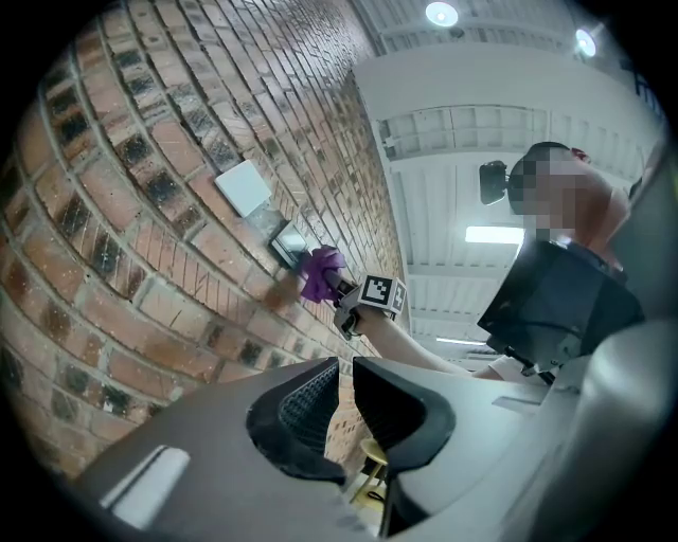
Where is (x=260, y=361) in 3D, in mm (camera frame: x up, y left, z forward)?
(-202, 180, 307)

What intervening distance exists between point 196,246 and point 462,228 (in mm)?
2096

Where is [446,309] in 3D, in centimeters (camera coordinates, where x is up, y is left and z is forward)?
(-74.3, -203.0, 270.3)

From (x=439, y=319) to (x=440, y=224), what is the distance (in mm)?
2051

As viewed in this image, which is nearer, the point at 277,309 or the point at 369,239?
the point at 277,309

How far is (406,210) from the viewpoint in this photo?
164.4 cm

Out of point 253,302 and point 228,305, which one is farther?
point 253,302

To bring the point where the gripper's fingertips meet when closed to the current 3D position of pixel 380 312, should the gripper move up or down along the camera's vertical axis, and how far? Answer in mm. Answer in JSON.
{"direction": "down", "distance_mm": 32}

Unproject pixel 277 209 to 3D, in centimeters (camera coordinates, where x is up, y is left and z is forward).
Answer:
(14.3, 14.6, 34.0)

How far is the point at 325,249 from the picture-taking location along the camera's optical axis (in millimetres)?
413

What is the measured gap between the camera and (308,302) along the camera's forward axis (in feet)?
1.469

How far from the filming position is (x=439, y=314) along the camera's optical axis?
110.85 inches

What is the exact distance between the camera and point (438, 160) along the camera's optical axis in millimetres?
1037

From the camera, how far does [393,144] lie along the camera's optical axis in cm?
104.6

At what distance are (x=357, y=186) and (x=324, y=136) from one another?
280 millimetres

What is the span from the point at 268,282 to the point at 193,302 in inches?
6.09

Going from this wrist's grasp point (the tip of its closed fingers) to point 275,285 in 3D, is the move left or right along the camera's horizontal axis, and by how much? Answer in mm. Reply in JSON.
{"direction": "left", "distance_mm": 155}

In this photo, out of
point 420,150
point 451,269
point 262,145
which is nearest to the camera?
point 262,145

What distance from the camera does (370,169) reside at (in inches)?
32.70

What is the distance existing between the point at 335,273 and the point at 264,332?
21.4cm

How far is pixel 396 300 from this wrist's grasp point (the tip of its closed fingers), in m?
0.215

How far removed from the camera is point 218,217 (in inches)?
9.15

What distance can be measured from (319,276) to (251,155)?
323 millimetres

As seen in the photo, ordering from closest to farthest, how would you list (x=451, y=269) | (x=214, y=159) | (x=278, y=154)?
(x=214, y=159)
(x=278, y=154)
(x=451, y=269)

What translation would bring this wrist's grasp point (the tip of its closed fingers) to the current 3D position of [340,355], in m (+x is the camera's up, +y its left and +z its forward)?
(-0.293, 0.008, 0.502)

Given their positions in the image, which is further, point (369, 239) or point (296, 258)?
point (369, 239)

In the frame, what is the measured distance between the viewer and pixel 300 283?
0.416 m
